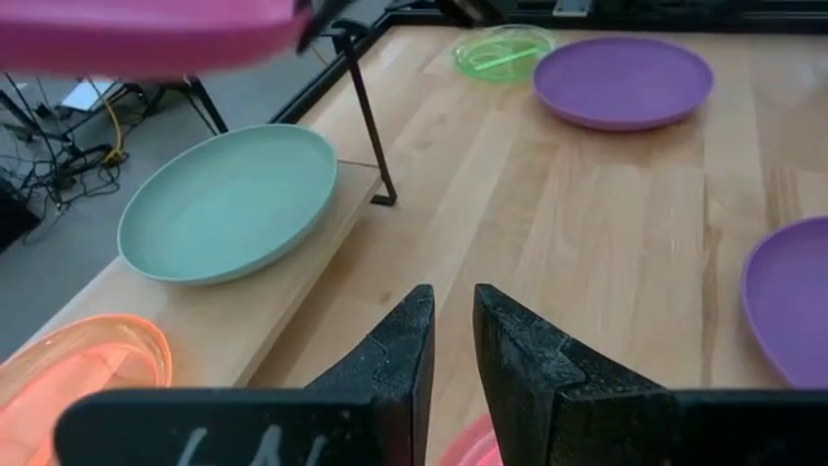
1. Where would you grab the orange plate at [105, 354], its left or right side, to pull it out toward the nearest side edge of the image?
left
2. Moving the orange plate at [105, 354] away from the photo's centre by pulling: which side is the puller on, right or left?
left
3. If the image were cropped to keep only x >= width / 2, would the teal plate at [228, 206] be cut out?
yes
